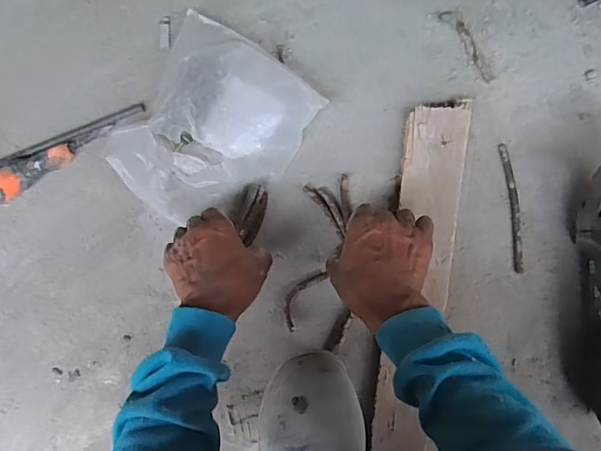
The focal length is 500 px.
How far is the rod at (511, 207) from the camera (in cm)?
50.7
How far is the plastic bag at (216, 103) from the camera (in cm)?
51.6
